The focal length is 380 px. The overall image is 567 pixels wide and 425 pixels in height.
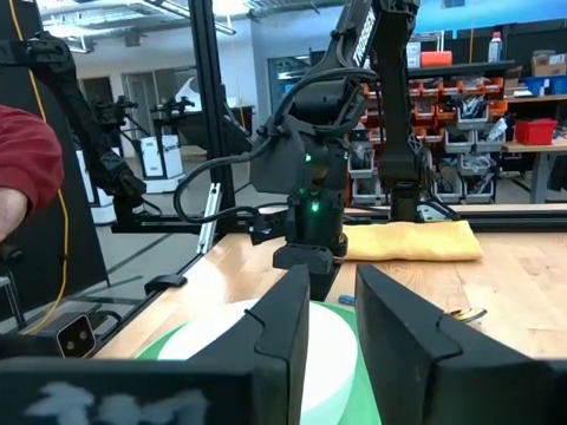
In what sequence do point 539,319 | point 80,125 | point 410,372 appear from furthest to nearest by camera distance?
point 80,125 > point 539,319 > point 410,372

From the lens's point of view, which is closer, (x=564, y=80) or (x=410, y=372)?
(x=410, y=372)

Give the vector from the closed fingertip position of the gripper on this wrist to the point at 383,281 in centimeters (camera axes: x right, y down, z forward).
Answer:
(1.0, -0.3, -1.8)

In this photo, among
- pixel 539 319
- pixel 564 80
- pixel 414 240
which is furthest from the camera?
pixel 564 80

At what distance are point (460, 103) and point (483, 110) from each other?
0.127 metres

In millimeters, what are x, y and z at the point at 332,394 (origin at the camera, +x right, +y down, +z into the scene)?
(33, 121, 252)

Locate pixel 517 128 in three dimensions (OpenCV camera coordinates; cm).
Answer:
(134.3, -48.3, 214.2)

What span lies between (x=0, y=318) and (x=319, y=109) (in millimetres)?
2412

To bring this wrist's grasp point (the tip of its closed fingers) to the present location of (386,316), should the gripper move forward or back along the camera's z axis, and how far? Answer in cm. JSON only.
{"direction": "back", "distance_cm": 3.2}

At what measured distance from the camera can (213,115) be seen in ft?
2.396

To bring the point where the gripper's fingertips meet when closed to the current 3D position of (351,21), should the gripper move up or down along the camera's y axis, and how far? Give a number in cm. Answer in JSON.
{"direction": "up", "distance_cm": 25.8}

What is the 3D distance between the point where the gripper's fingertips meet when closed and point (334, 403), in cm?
18.9

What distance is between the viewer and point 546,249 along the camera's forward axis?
59.0cm

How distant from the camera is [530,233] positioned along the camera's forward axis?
66.0cm

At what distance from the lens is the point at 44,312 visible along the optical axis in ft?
7.353

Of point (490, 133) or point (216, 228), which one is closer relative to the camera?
point (216, 228)

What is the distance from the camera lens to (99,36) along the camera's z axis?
4.966 metres

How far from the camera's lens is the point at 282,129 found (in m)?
0.365

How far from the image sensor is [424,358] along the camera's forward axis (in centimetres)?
6.0

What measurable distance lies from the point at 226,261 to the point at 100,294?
2088mm

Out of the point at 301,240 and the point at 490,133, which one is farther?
the point at 490,133

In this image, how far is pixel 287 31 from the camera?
5123 millimetres

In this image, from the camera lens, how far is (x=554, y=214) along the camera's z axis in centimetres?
69.4

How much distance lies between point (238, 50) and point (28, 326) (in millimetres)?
4219

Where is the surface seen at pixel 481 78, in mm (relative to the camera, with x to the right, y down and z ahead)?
(1064, -720, 2020)

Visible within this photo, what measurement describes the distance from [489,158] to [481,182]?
0.140 meters

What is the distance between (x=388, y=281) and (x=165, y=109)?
5.010 meters
